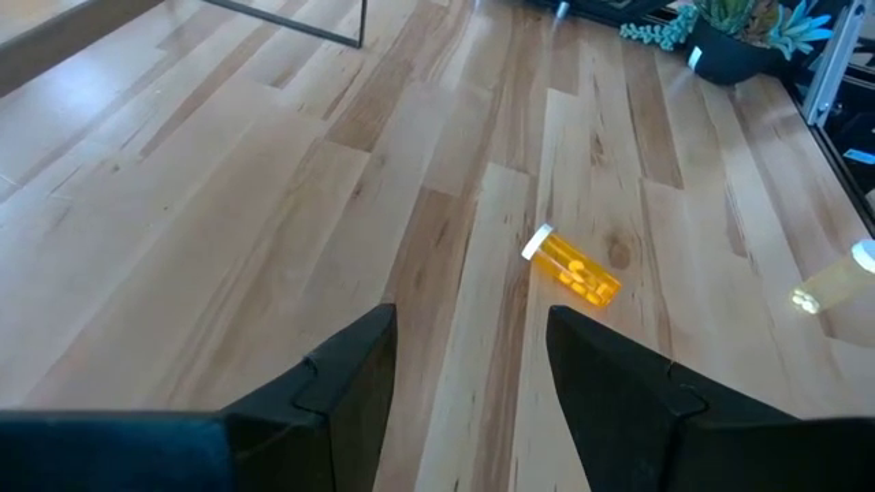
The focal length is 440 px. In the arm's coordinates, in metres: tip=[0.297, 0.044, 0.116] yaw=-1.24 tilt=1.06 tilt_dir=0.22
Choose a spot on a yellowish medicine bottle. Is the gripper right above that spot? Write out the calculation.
Yellowish medicine bottle: at (845, 278)
Going straight down, the gripper lands at: (409, 468)
Offset right in the image ≈ 0.288 m
Offset up in the image ≈ 0.121 m
Image right, in the arm's axes = (cos(yaw), sin(yaw)) = (cos(-1.24), sin(-1.24)) = (0.325, -0.946)
Image up, in the arm's axes = (-sin(yaw), cos(yaw)) = (0.946, 0.325)
Move = offset right × image right + offset up × image up = 0.288 × (0.325, -0.946) + 0.121 × (0.946, 0.325) = (0.208, -0.233) m
Target = tip + move = (0.297, 0.044) + (0.208, -0.233) = (0.505, -0.189) m
Length of the move = √(0.208² + (-0.233)²) = 0.312 m
Lined up (within 0.02 m)? 0.312 ≥ 0.02, so no
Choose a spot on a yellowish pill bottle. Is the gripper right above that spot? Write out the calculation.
Yellowish pill bottle: at (548, 250)
Going straight down, the gripper lands at: (409, 468)
Offset right in the image ≈ 0.085 m
Offset up in the image ≈ 0.134 m
Image right, in the arm's axes = (cos(yaw), sin(yaw)) = (cos(-1.24), sin(-1.24)) = (0.325, -0.946)
Image up, in the arm's axes = (-sin(yaw), cos(yaw)) = (0.946, 0.325)
Move = offset right × image right + offset up × image up = 0.085 × (0.325, -0.946) + 0.134 × (0.946, 0.325) = (0.154, -0.037) m
Target = tip + move = (0.297, 0.044) + (0.154, -0.037) = (0.451, 0.007) m
Length of the move = √(0.154² + (-0.037)²) = 0.158 m
Lined up (within 0.02 m)? 0.158 ≥ 0.02, so no
